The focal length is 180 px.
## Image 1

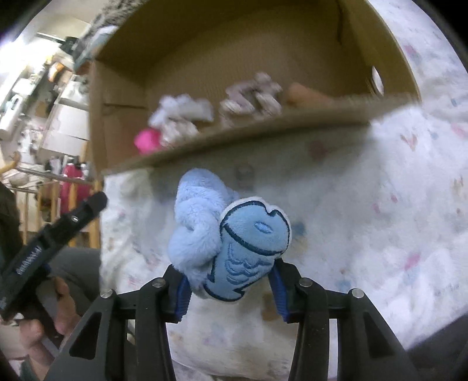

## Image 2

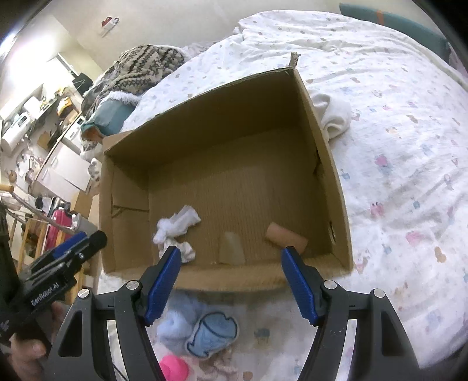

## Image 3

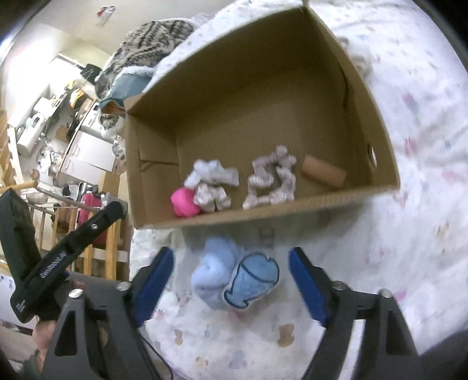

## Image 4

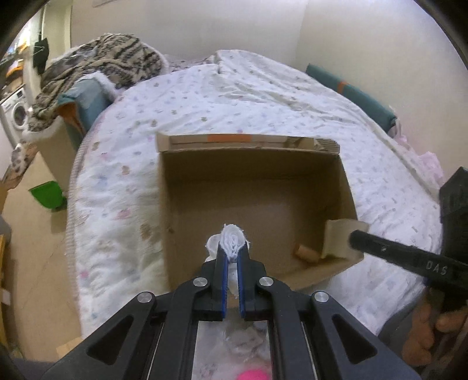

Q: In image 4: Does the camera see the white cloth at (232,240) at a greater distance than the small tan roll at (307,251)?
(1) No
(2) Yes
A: 1
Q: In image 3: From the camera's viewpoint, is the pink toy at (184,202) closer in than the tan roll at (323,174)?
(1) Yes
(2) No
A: 2
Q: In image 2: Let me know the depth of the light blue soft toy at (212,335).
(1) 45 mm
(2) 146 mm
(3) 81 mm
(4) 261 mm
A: 2
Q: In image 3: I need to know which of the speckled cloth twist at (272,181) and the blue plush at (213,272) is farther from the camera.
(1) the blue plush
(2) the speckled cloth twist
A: 2
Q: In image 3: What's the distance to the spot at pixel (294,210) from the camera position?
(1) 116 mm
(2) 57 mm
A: 1
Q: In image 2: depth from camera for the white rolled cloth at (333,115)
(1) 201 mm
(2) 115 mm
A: 1
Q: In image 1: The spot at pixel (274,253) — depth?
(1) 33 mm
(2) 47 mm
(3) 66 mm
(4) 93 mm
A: 4
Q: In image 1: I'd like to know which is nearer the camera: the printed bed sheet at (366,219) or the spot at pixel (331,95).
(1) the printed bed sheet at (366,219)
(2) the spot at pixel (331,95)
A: 1
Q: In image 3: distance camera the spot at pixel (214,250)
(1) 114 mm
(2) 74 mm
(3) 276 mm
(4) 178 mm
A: 4
